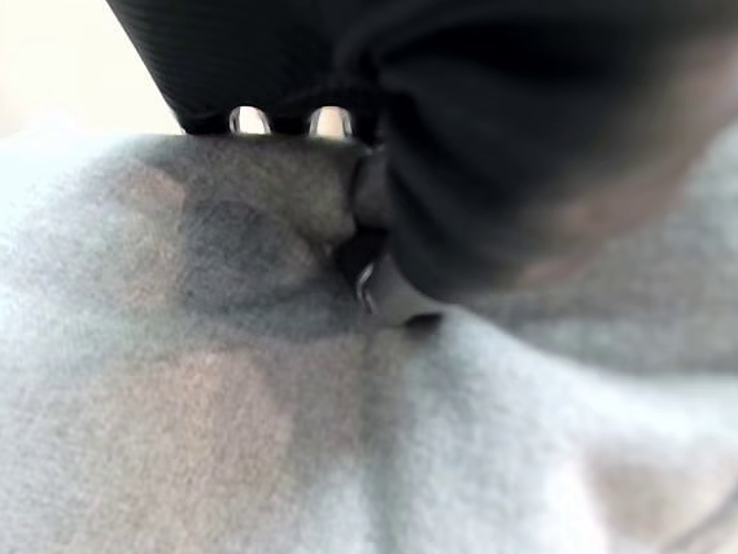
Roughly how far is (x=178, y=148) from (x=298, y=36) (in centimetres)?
5.4

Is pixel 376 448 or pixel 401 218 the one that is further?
pixel 376 448

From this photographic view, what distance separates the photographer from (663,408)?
0.350 ft

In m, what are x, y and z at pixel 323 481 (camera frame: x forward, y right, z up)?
(0.094, -0.011, -0.049)

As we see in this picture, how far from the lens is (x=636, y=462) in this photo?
10.7 centimetres

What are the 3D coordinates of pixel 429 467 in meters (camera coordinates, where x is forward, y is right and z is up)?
(0.097, 0.015, -0.046)

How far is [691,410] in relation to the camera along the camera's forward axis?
0.345 feet

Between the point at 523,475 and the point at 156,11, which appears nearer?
the point at 156,11

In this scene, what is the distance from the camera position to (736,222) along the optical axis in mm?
82

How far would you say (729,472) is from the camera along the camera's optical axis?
10.2 centimetres

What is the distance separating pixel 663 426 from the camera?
106 mm

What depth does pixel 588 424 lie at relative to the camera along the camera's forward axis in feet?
0.347

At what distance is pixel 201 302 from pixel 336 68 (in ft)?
0.197

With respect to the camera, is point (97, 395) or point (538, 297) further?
point (538, 297)

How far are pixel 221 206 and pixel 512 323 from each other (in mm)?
84

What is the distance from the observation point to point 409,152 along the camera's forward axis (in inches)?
2.48

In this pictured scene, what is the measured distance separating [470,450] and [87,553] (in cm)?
8.8

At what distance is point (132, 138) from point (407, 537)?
11.9cm

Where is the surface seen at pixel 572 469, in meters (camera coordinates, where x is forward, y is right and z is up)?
(0.102, 0.052, -0.049)

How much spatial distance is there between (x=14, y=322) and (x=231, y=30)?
8.5 cm

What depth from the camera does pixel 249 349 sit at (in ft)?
0.318
